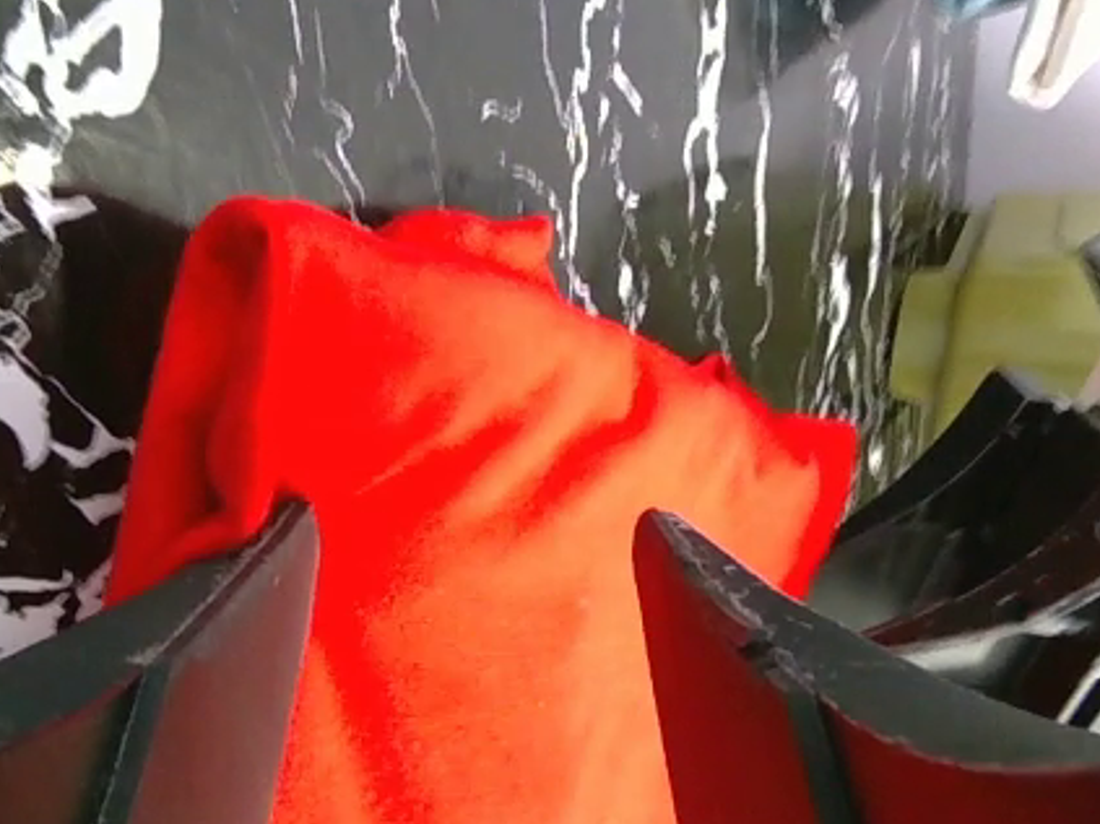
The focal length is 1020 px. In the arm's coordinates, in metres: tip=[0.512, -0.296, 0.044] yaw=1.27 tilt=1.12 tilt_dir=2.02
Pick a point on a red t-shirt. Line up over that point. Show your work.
Red t-shirt: pixel (477, 440)
Where the gripper would land: (412, 515)
Offset right in the image ≈ 0.014 m
Offset up in the image ≈ 0.010 m
Image right, in the arm's axes = (cos(yaw), sin(yaw)) = (cos(1.27), sin(1.27)) = (0.296, 0.955)
Image up, in the arm's axes = (-sin(yaw), cos(yaw)) = (-0.955, 0.296)
Move = offset right × image right + offset up × image up = 0.014 × (0.296, 0.955) + 0.010 × (-0.955, 0.296) = (-0.005, 0.016) m
Goal = tip + move = (0.512, -0.296) + (-0.005, 0.016) = (0.507, -0.280) m
Distance to move = √((-0.005)² + 0.016²) = 0.017 m
Lined up before moving (within 0.02 m)? 0.017 < 0.02, so yes
